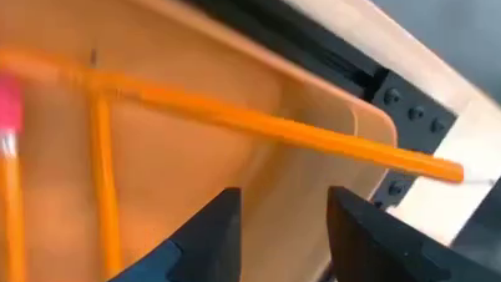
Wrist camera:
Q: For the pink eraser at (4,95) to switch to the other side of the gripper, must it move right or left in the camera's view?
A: Right.
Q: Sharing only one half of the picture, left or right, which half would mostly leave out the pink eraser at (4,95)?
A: Right.
